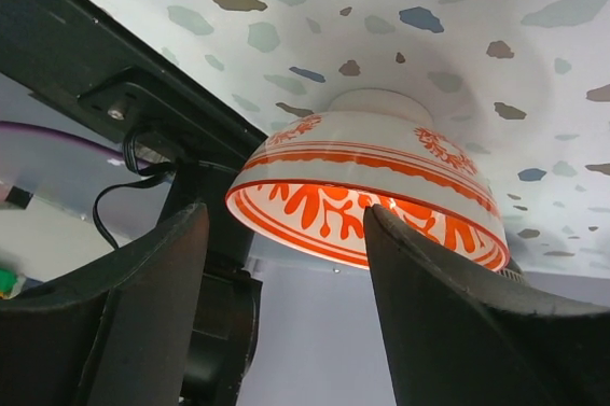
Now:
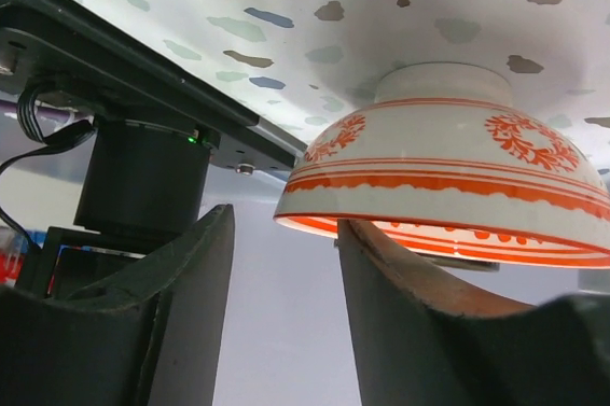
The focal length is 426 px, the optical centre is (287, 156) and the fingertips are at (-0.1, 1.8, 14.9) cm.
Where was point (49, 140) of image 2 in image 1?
[141, 172]
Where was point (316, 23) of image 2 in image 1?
[340, 77]
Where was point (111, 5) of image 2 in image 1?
[197, 67]
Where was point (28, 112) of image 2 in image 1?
[130, 148]
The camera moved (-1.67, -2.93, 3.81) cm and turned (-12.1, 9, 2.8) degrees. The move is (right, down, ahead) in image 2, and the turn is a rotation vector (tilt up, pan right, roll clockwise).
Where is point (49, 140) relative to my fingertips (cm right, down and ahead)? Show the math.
Match in image 1: (141, 172)
Lens distortion: small
Corrected for the turn = (141, 172) rotated by (12.1, -9, -2.8) degrees = (57, 89)
Parallax in y = 89 − 140 = -51 px
Pixels from centre = 89 − 156 = -67 px
Depth = (focal length × move down − pixels from centre × move ahead) / parallax = (426 × (-2.93) − (-67) × 3.81) / (-51) = (-1248.18 − (-255.27)) / (-51) = -992.91 / (-51) = 19.5 cm
Right of the camera ≈ -11.1 cm
Down from the camera ≈ -0.7 cm
Offset = (right, down, depth) − fingertips = (-11.1, -0.7, 19.5) − (-0.1, 1.8, 14.9) = (-11.0, -2.5, 4.6) cm
Between the fingers? no
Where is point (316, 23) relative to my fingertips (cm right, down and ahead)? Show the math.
Match in image 1: (340, 77)
Lens distortion: small
Corrected for the turn = (340, 77) rotated by (12.1, -9, -2.8) degrees = (267, -22)
Parallax in x = 267 − 316 = -49 px
Pixels from centre = 267 − 287 = -20 px
Depth = (focal length × move right − pixels from centre × move ahead) / parallax = (426 × (-1.67) − (-20) × 3.81) / (-49) = (-711.42 − (-76.2)) / (-49) = -635.22 / (-49) = 13.0 cm
Right of the camera = (x − centre x) × depth / focal length = (316 − 287) × 13.0 / 426 = 0.9 cm
Down from the camera = (y − centre y) × depth / focal length = (23 − 156) × 13.0 / 426 = -4.1 cm
Offset = (right, down, depth) − fingertips = (0.9, -4.1, 13.0) − (-0.1, 1.8, 14.9) = (1.0, -5.9, -1.9) cm
Between the fingers? no
